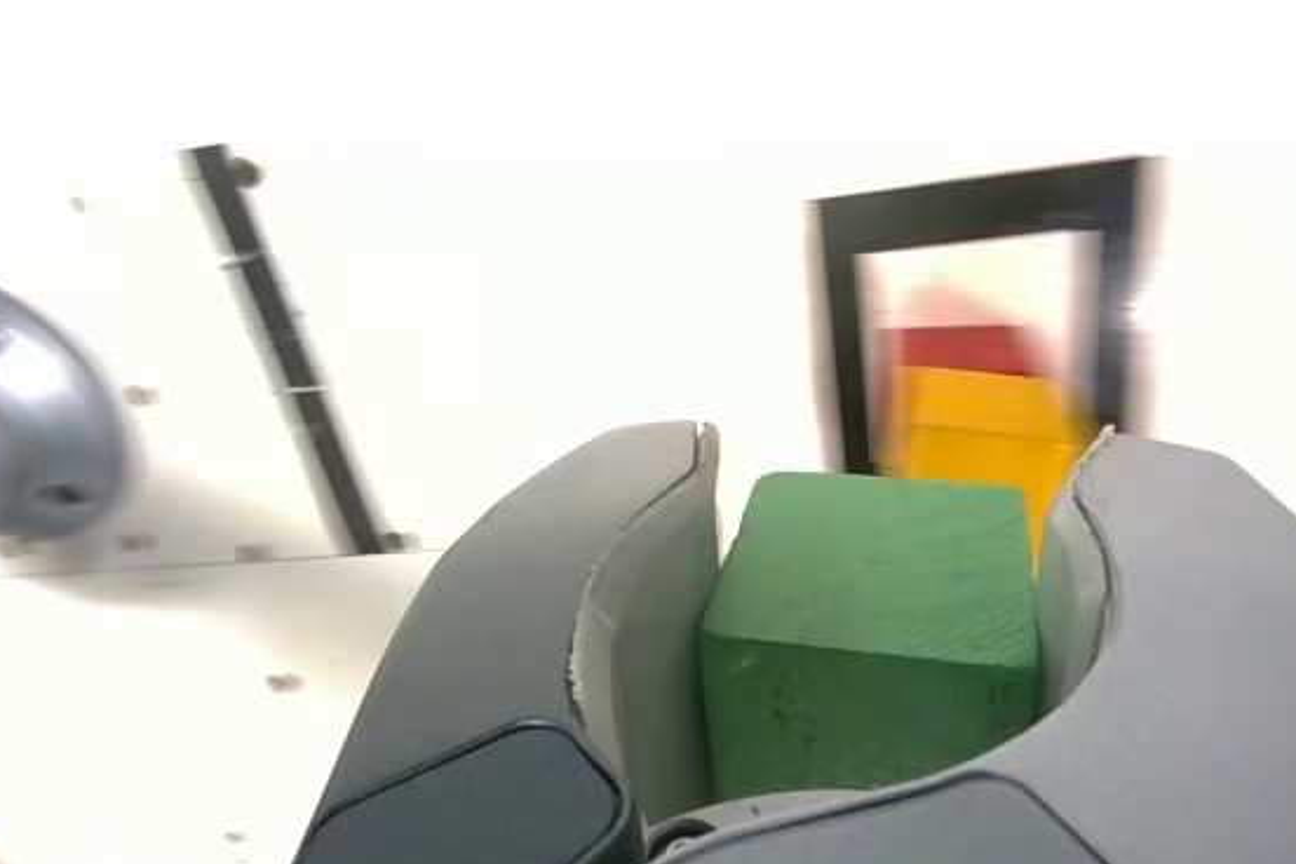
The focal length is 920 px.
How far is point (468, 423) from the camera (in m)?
0.32
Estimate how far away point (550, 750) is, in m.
0.07
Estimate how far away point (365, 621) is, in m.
0.37
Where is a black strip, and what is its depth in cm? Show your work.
Pixel: (304, 386)
Edges: (202, 147), (370, 553)
Size in the image = sqrt((370 - 202)^2 + (553 - 147)^2) = 439 px
Actual size: about 14.9 cm
Distance from the camera = focal length * actual size / size in the image = 920 * 14.9 / 439 = 31.2 cm
